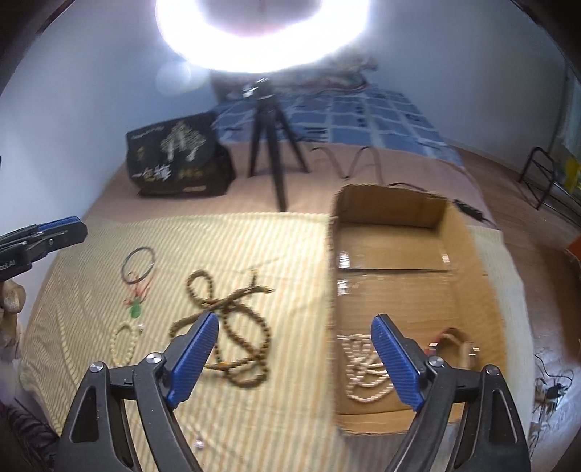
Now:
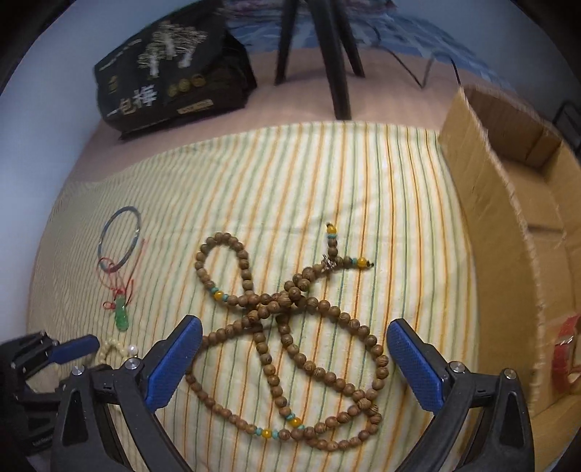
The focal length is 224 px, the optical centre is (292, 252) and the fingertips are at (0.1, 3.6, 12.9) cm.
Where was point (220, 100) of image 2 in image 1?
[211, 187]
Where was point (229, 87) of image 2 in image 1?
[216, 178]
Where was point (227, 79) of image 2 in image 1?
[216, 172]
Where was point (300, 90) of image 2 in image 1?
[262, 183]
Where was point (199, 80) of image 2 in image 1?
[198, 172]
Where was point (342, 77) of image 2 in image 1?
[283, 184]
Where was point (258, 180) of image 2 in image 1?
[224, 244]
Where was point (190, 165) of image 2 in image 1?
[188, 230]
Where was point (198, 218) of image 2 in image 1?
[190, 261]
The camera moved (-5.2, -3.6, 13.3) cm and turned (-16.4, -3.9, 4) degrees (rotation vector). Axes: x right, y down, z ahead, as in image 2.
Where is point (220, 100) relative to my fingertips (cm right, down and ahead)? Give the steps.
Same point in image 1: (211, 187)
Lens distortion: too large to triangulate
Depth ~ 20.1 cm
Right of the camera ~ -8.1 cm
Down from the camera ~ -17.1 cm
From the fingertips = (right, down, depth) - fingertips = (-8.1, -17.1, 20.1) - (0.1, 3.6, 12.9) = (-8.2, -20.7, 7.2) cm
Between the fingers? no
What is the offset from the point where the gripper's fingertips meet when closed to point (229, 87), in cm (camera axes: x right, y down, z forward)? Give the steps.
Same point in image 1: (216, 178)
Lens distortion: too large to triangulate
Depth ~ 18.5 cm
Right of the camera ~ -6.8 cm
Down from the camera ~ -17.7 cm
From the fingertips = (right, down, depth) - fingertips = (-6.8, -17.7, 18.5) - (0.1, 3.6, 12.9) = (-6.9, -21.3, 5.6) cm
Between the fingers? no
